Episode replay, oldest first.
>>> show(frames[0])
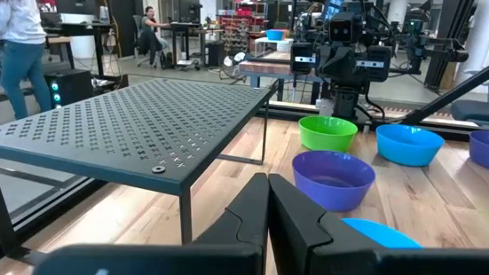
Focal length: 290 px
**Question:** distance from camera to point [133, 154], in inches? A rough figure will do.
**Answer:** 10

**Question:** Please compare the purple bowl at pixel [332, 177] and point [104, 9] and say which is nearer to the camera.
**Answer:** purple bowl at pixel [332, 177]

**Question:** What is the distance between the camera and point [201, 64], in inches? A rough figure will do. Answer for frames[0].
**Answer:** 164

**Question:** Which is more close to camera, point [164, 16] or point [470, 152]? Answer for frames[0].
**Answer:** point [470, 152]

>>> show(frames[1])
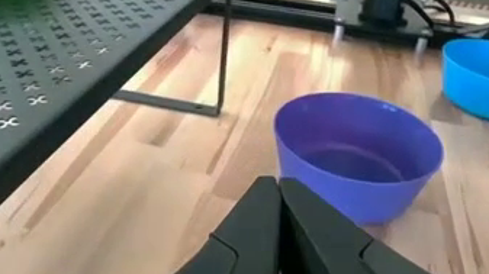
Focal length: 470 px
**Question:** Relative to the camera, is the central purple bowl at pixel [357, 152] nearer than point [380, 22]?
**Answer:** yes

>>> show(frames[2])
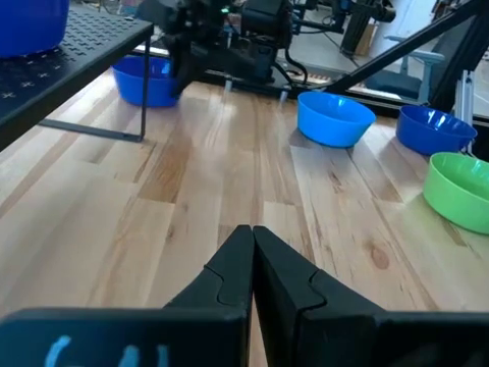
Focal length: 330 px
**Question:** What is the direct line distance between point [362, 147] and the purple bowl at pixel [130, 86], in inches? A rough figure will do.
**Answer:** 14

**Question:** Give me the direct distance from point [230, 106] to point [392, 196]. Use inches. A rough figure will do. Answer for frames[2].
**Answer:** 12

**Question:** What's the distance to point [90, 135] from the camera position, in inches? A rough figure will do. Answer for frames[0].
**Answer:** 11

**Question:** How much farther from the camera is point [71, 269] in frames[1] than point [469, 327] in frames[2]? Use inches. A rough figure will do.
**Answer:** 9

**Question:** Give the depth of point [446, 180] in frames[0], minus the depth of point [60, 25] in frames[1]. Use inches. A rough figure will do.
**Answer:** 10

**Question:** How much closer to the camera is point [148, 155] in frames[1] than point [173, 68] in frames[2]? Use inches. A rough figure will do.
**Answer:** 3

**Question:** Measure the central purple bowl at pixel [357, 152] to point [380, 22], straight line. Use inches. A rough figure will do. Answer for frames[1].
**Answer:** 12

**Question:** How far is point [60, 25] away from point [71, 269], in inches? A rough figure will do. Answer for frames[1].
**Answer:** 6

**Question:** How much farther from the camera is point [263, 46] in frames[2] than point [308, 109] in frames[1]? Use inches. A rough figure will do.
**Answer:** 9

